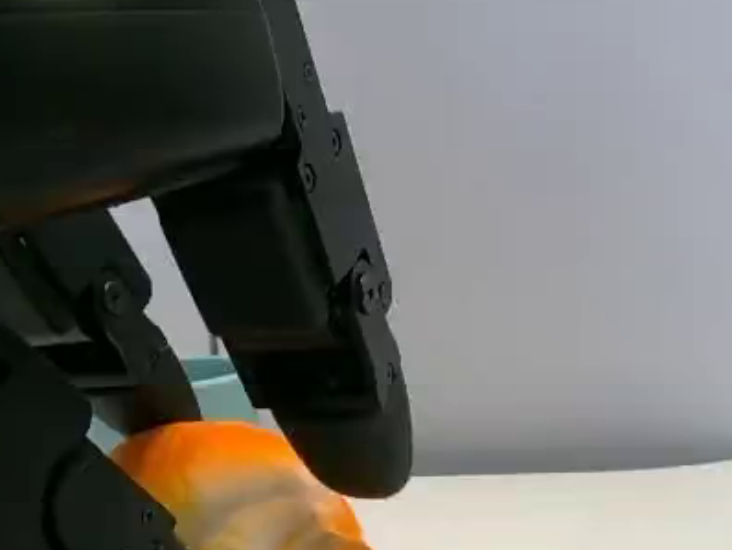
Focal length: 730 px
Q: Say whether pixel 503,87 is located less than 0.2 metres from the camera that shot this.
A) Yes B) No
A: B)
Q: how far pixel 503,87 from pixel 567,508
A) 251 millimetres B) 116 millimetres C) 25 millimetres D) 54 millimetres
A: A)
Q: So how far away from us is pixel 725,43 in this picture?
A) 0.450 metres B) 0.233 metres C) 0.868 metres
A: A)
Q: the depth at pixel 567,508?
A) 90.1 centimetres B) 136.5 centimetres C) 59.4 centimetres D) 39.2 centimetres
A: D)
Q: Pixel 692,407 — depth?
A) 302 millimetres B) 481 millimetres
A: B)
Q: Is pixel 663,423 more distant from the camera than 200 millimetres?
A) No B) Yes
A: B)
